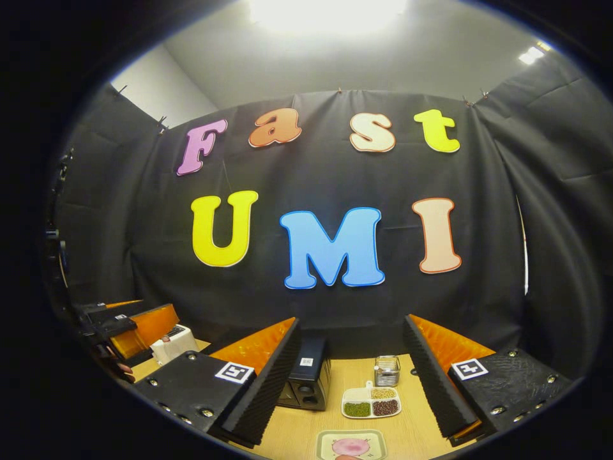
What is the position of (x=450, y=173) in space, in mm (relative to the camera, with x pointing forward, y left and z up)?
(607, -532, 254)

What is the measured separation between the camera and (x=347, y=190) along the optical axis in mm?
677

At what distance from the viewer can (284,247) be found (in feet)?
2.294

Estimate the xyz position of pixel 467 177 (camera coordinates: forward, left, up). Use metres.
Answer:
(0.586, -0.609, 0.241)

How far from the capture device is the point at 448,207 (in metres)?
0.597

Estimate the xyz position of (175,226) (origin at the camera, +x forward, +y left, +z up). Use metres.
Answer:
(0.789, 0.600, 0.021)

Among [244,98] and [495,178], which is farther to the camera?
[244,98]

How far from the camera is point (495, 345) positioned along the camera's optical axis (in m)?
0.421

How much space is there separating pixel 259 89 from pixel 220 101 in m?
0.487

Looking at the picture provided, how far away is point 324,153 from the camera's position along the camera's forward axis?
708 millimetres

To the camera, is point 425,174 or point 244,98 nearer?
point 425,174

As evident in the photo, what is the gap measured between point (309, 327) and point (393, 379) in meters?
0.360

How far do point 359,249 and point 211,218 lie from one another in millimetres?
587

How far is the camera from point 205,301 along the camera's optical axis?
0.744 meters

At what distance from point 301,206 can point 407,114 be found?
652mm

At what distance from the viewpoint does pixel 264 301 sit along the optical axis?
700 mm

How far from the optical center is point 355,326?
2.060 feet

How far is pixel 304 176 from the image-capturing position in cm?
71.1

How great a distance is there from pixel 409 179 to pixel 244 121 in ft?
2.568

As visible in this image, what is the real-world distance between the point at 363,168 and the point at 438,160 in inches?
12.24

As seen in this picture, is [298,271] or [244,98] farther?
[244,98]
